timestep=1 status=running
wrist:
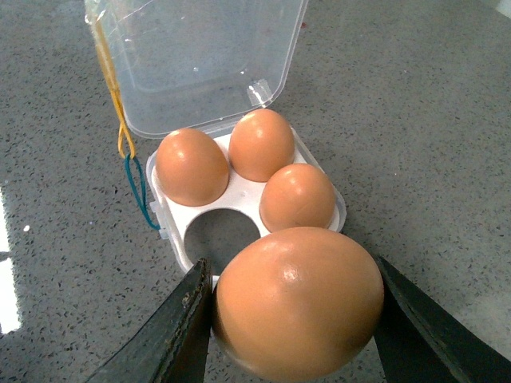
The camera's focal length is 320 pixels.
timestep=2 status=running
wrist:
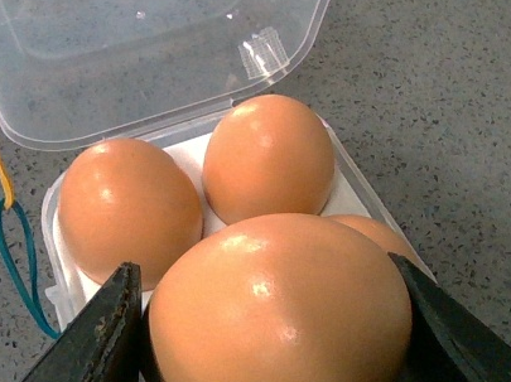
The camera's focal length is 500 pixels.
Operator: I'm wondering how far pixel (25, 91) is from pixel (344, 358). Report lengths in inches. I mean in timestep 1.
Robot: 12.4 inches.
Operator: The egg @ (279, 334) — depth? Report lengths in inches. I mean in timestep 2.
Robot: 3.0 inches.
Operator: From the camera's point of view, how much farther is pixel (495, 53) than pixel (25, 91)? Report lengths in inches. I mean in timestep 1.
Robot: 4.2 inches.
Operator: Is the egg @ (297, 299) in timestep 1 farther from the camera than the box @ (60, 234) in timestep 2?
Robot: Nope.
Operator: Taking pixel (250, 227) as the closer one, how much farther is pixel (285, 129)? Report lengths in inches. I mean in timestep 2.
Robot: 2.3 inches.
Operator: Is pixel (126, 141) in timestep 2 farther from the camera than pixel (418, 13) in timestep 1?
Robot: Nope.
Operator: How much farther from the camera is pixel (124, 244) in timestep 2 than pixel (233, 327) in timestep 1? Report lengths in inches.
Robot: 2.1 inches.
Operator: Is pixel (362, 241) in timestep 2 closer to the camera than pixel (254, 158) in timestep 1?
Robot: Yep.
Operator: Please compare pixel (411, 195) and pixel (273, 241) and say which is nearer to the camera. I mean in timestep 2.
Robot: Pixel (273, 241).
